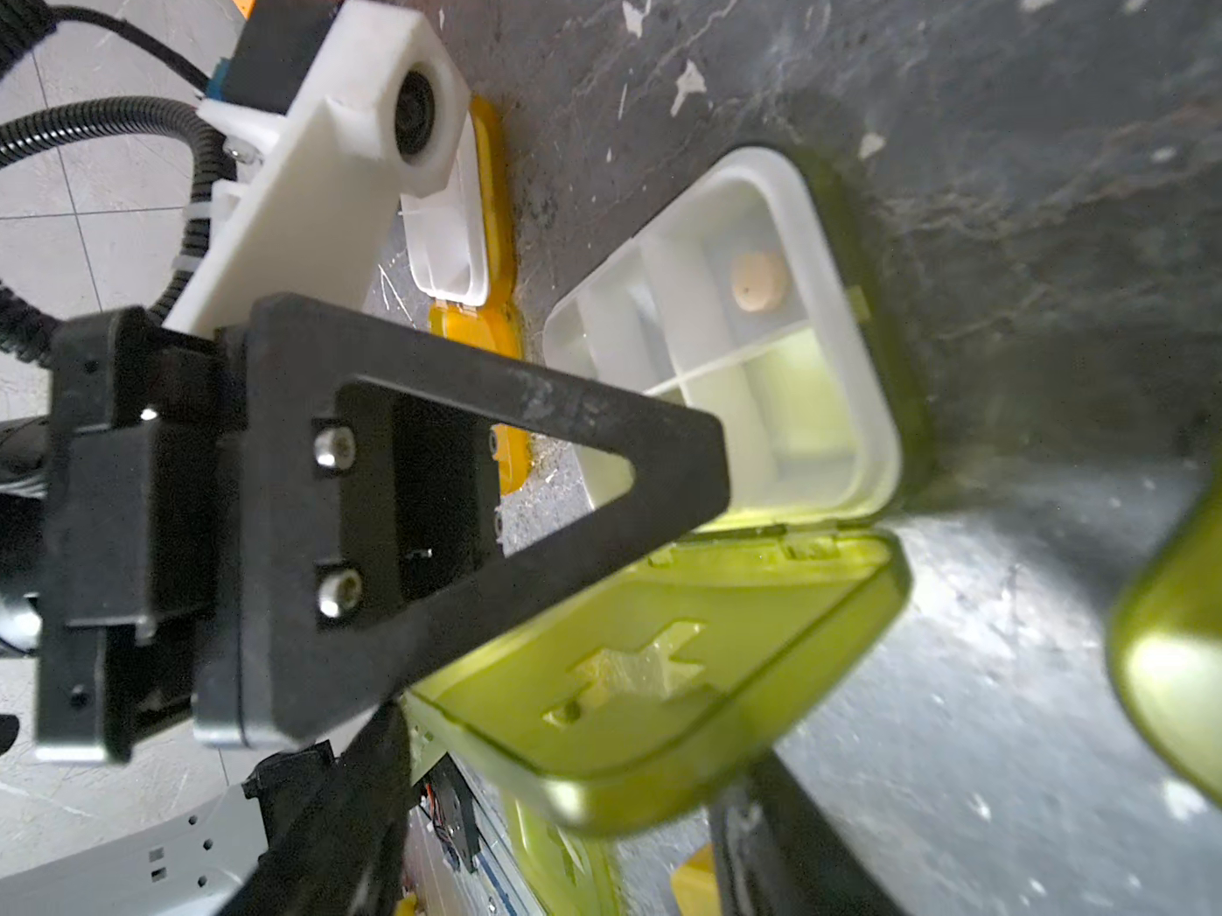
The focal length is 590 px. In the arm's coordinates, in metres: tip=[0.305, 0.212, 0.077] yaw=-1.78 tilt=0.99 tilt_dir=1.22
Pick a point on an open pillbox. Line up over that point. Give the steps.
Open pillbox: at (738, 340)
Spot straight below the gripper: (830, 576)
Offset right in the picture ≈ -0.024 m
Offset up in the picture ≈ 0.046 m
Picture right, in the arm's axes = (cos(yaw), sin(yaw)) = (cos(-1.78), sin(-1.78)) = (-0.208, -0.978)
Picture up, in the arm's axes = (-sin(yaw), cos(yaw)) = (0.978, -0.208)
Move = offset right × picture right + offset up × picture up = -0.024 × (-0.208, -0.978) + 0.046 × (0.978, -0.208) = (0.050, 0.014) m
Goal = tip + move = (0.305, 0.212) + (0.050, 0.014) = (0.355, 0.226) m
Length of the move = √(0.050² + 0.014²) = 0.052 m
Lined up before moving (within 0.02 m)? 0.052 ≥ 0.02, so no
